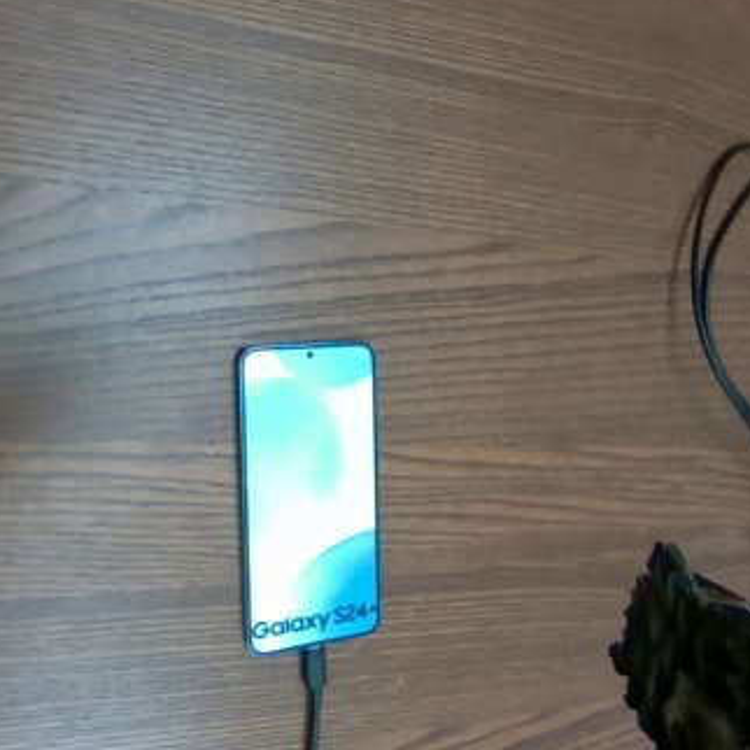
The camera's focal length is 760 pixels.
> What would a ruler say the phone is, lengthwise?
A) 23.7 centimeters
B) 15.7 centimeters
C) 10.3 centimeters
B
